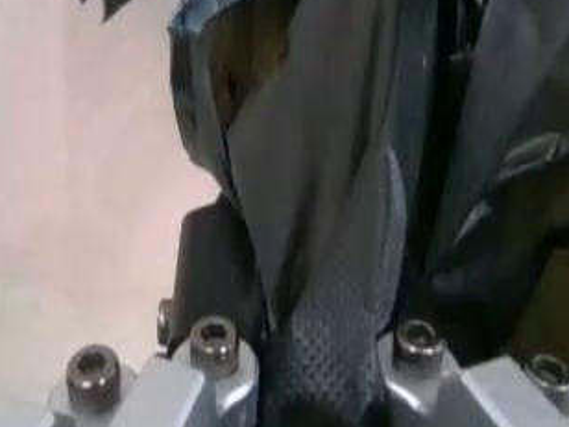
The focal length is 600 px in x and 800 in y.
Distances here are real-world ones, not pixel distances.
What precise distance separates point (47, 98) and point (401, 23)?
24.0 cm

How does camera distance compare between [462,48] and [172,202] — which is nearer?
[462,48]

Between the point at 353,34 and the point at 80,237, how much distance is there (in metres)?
0.293

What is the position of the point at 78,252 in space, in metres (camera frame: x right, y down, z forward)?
(-0.133, 0.019, 0.377)

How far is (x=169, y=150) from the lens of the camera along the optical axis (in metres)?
0.351

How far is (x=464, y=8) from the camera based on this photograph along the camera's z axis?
136 mm

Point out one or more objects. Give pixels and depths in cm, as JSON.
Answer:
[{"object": "bag", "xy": [351, 287], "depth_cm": 9.8}]

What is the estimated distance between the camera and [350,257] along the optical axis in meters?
0.100

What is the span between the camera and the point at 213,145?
130 mm

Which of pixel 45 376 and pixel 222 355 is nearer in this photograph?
pixel 222 355

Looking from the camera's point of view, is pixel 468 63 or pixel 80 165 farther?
pixel 80 165

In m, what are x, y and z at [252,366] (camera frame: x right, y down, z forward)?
(-0.005, 0.018, 0.093)

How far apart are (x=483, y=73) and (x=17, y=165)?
0.269m

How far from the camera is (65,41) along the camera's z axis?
287mm

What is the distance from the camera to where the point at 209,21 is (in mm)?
126

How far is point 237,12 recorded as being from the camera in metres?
0.130

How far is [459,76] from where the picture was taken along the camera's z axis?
0.136 metres

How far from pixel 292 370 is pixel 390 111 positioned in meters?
0.040
